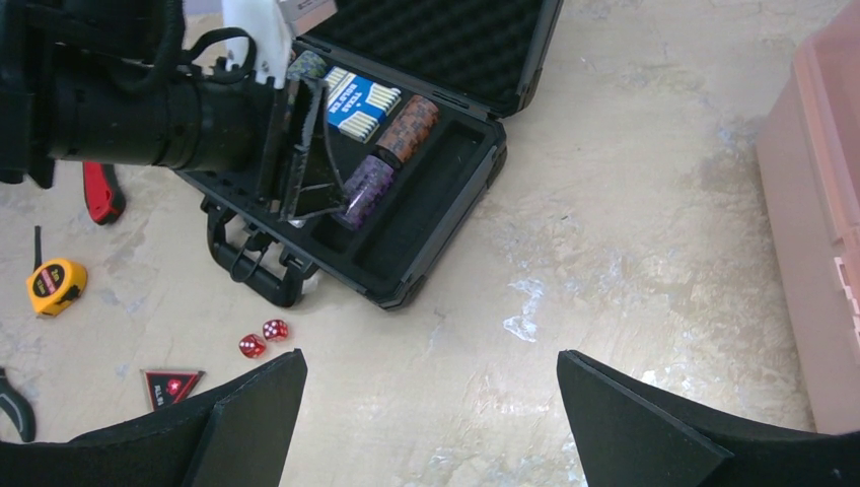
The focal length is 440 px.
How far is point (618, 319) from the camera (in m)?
0.392
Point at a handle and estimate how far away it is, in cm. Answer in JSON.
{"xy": [102, 193], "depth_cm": 53.2}
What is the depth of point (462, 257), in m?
0.440
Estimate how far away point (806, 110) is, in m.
0.317
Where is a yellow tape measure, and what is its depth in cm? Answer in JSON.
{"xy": [58, 279], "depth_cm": 49.5}
